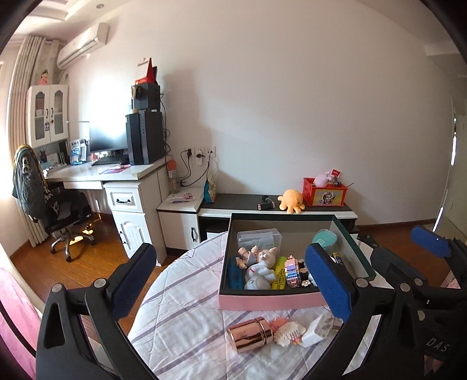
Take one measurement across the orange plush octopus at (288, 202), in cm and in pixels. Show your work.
Actual span: about 17.2 cm
Edge pixels: (279, 204), (303, 199)
Apparent span = sqrt((303 - 279)^2 + (204 - 199)^2) = 25 px
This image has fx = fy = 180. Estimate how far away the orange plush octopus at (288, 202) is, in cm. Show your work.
Depth = focal length * actual span / apparent span = 180 * 17.2 / 25 = 123.8 cm
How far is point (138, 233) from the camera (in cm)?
109.9
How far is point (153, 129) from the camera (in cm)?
114.5
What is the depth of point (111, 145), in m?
1.271
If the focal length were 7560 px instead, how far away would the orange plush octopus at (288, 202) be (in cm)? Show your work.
Depth = focal length * actual span / apparent span = 7560 * 17.2 / 25 = 5201.3 cm
